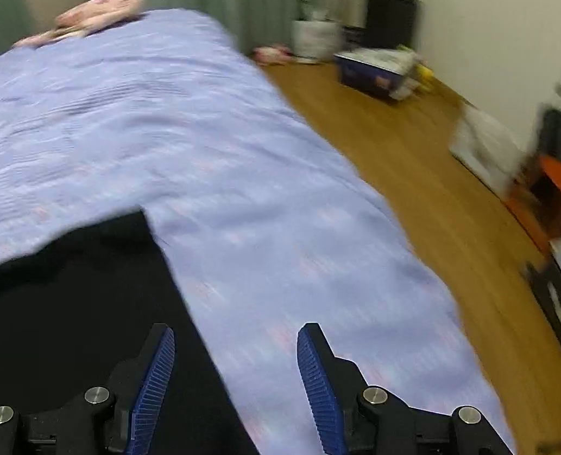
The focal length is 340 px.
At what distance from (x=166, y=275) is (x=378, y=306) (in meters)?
0.161

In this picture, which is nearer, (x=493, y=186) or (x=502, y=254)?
(x=502, y=254)

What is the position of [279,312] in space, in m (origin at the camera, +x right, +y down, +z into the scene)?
(0.000, 0.059, 0.231)

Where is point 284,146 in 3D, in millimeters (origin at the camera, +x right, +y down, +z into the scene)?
(6, -94, 382)

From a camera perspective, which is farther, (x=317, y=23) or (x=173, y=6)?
(x=317, y=23)

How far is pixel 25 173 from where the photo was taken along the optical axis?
0.304 m

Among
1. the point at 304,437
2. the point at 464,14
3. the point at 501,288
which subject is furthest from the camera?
the point at 464,14

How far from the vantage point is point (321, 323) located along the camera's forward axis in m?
0.229

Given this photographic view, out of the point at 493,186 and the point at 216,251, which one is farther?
the point at 493,186

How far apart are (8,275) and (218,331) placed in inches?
6.93

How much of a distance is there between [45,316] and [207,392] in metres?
0.127

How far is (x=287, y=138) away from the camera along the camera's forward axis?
39.6 cm

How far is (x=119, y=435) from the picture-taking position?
57 millimetres

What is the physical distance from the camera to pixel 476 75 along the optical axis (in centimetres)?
150.4

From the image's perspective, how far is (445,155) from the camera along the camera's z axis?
1.349 m

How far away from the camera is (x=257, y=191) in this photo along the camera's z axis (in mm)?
321

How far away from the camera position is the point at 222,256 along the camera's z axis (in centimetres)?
26.1

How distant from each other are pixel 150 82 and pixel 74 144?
17.5cm

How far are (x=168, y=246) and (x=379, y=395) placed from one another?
0.222 m

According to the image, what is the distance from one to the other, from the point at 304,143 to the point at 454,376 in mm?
298

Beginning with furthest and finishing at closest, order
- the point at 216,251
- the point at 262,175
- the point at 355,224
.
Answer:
the point at 262,175 > the point at 355,224 > the point at 216,251

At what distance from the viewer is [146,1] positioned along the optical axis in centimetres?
142.3

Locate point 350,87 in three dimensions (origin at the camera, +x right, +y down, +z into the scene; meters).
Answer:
(0.402, -0.766, 1.708)
